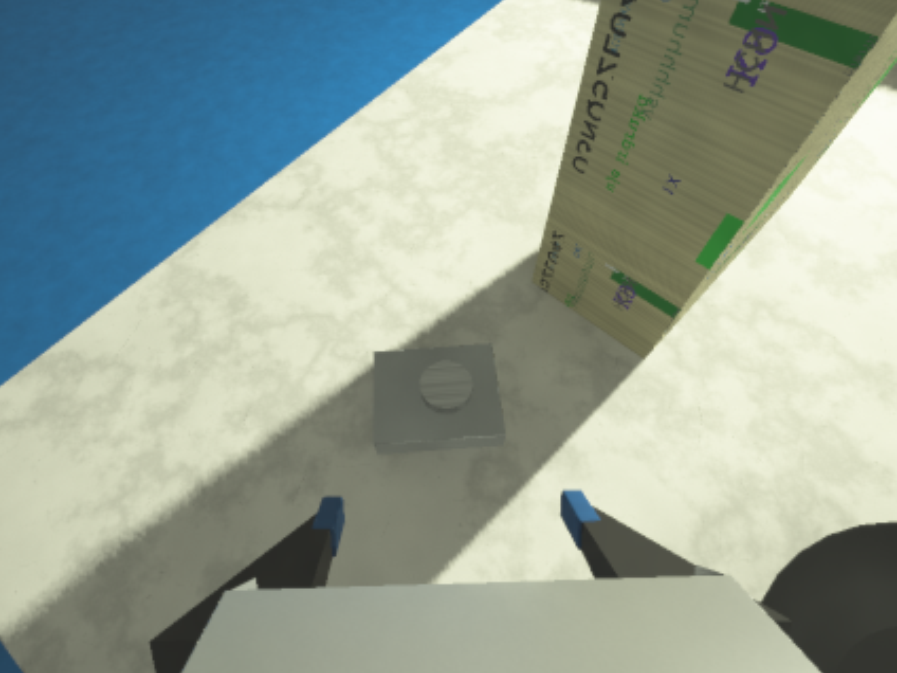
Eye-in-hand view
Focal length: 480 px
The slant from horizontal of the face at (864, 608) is 22°.
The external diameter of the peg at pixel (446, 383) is 3 cm.
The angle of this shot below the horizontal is 57°.
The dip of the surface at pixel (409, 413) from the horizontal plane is 0°.
